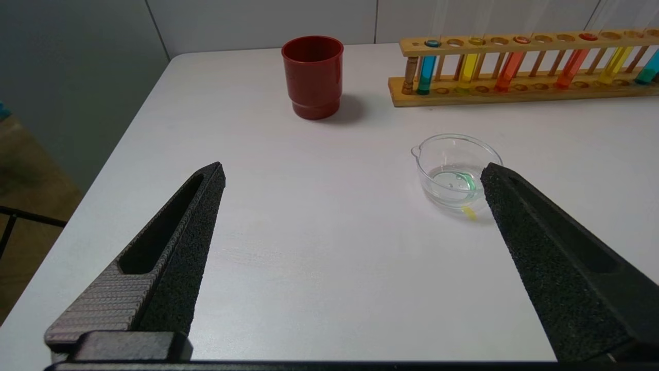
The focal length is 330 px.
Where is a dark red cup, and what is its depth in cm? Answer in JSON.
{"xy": [312, 53], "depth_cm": 47.4}
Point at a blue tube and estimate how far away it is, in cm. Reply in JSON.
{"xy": [429, 60], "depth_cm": 44.4}
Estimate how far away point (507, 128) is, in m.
0.447
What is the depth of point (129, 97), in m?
0.736
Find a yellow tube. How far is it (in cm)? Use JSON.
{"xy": [619, 57], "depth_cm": 45.4}
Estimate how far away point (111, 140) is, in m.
0.835
